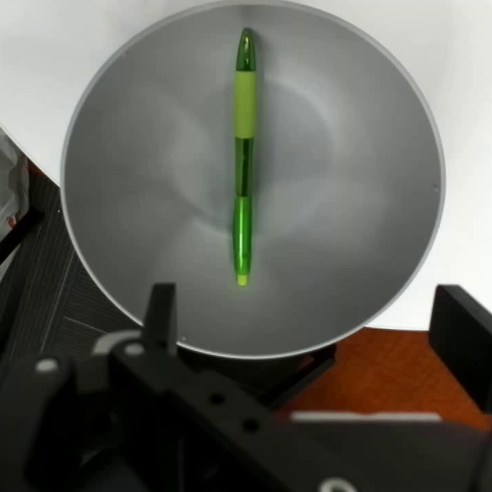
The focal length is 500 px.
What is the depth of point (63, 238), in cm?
119.2
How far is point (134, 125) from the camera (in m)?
0.243
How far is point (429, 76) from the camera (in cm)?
25.6
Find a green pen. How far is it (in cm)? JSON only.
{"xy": [246, 59], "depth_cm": 23.1}
